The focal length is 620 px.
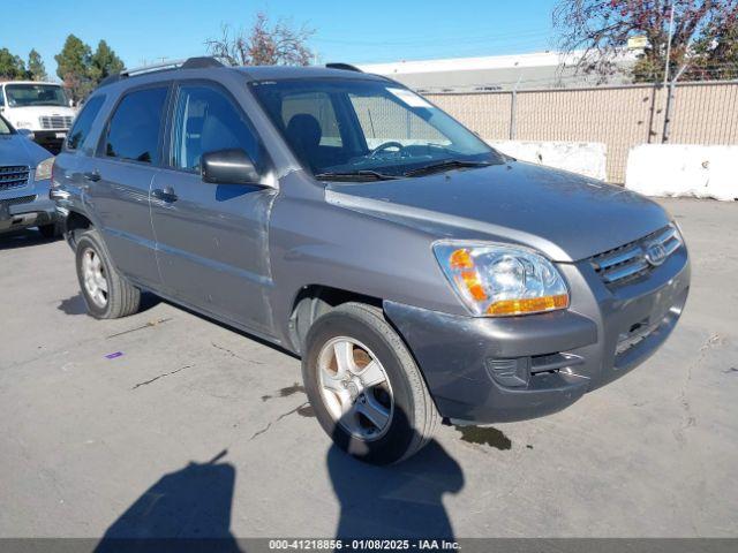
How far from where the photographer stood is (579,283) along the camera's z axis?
2.58 metres

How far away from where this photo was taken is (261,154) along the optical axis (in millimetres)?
3385

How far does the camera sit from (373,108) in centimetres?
433

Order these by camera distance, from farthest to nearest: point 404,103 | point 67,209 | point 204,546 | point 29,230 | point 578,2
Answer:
1. point 578,2
2. point 29,230
3. point 67,209
4. point 404,103
5. point 204,546

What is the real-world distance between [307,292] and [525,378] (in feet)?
4.09

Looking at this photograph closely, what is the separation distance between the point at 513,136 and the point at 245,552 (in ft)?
47.3

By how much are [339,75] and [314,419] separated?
2.31 m

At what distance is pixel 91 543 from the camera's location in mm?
2643

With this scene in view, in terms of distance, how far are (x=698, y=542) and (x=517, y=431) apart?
1021 mm

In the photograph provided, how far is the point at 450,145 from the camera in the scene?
13.3ft

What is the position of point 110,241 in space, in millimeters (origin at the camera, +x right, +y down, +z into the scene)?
(-2029, -276, 4848)

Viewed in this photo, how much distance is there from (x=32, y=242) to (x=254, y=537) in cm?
783

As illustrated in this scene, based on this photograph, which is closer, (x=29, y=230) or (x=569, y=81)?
(x=29, y=230)

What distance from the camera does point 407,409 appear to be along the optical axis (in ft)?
9.16

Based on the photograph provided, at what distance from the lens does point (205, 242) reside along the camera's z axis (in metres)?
3.74

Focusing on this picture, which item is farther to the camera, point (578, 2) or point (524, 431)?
point (578, 2)

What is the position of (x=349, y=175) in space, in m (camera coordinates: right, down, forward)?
(-0.10, -0.54, 3.28)

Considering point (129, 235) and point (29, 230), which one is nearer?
point (129, 235)

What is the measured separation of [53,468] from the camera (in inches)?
126

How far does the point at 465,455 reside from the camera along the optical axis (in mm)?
3139

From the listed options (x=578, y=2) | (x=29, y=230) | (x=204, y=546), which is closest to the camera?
(x=204, y=546)

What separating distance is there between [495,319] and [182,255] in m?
2.29

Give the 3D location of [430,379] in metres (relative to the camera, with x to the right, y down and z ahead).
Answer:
(0.27, 0.45, 2.69)
